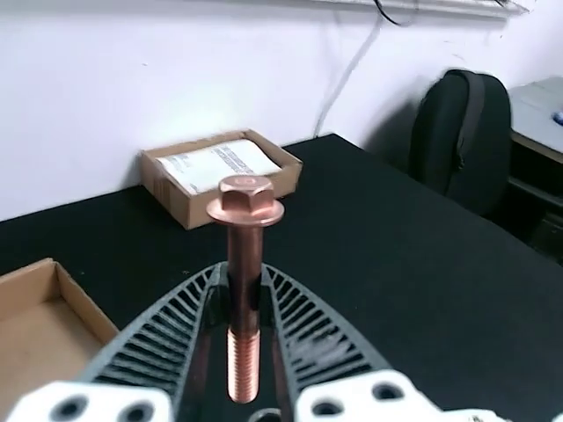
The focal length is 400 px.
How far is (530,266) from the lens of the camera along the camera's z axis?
58.2 cm

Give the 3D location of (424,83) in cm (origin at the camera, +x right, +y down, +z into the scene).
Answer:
(34.8, -27.8, 92.3)

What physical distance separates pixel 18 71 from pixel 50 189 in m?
0.129

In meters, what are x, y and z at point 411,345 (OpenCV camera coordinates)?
(0.141, 0.144, 0.411)

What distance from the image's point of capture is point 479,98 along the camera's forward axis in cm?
94.7

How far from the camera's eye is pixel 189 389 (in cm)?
8.3

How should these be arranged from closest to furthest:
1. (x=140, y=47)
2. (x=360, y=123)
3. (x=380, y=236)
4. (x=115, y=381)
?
(x=115, y=381) < (x=140, y=47) < (x=380, y=236) < (x=360, y=123)

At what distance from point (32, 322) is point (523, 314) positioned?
53.1 centimetres

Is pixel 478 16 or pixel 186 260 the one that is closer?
pixel 186 260

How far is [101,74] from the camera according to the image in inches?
16.28

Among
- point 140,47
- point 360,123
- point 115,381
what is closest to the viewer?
point 115,381

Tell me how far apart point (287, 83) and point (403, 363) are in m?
0.426

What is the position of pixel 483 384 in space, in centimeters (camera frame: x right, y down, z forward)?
(20.4, 17.4, 38.8)

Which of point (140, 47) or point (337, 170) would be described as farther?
point (337, 170)

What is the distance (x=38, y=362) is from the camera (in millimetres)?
304

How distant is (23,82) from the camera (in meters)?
0.372

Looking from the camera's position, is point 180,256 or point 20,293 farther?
point 180,256

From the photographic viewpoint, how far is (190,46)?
1.520 ft

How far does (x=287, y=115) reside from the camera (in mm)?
661

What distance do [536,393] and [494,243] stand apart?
0.883 feet

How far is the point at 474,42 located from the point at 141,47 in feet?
2.854

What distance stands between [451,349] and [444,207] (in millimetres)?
312

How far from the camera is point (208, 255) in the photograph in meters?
0.448
